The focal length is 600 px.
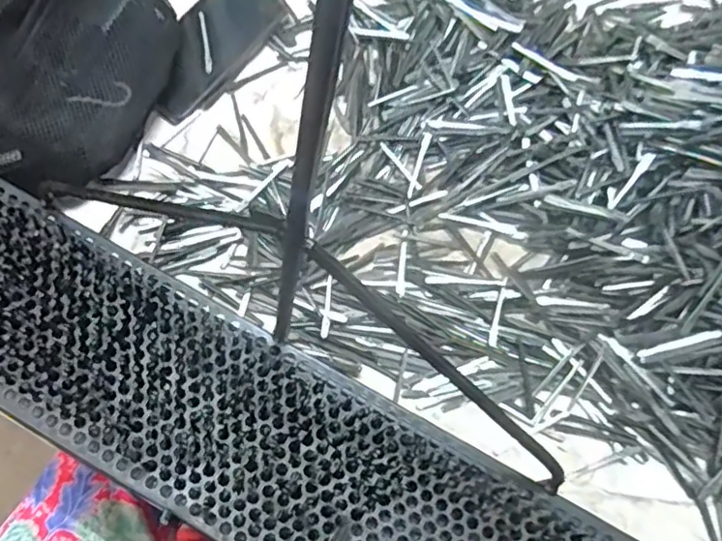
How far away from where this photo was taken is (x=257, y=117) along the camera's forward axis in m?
0.60

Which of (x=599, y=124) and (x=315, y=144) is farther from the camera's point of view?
(x=599, y=124)

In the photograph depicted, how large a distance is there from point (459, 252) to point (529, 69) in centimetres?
20.5

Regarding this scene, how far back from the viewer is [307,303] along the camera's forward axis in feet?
1.70

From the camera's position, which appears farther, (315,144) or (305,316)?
(305,316)

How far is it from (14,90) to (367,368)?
367 millimetres

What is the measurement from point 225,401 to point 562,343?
29.4 centimetres

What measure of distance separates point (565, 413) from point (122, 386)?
0.36 metres

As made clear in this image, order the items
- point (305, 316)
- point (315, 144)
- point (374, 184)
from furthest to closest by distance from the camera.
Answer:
point (374, 184) → point (305, 316) → point (315, 144)

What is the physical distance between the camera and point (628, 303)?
0.55 metres

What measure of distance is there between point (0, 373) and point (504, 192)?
1.476ft

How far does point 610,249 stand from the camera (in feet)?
1.84

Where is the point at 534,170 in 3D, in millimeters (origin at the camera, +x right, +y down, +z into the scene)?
(153, -85, 593)

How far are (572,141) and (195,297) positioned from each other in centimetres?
37.7

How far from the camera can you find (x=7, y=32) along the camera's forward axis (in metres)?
0.49

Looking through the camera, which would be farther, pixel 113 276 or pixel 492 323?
pixel 492 323

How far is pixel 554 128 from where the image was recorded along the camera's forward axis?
61.4 centimetres

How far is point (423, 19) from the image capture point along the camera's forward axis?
0.67 meters

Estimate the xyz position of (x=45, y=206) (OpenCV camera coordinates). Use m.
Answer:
(-0.244, -0.048, 0.449)

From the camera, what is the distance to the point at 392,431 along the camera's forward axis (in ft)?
1.37

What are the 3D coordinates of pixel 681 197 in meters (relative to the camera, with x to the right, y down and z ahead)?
(0.267, -0.055, 0.568)

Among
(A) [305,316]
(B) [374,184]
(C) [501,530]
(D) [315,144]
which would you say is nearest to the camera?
(D) [315,144]

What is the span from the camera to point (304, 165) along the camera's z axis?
0.25 m
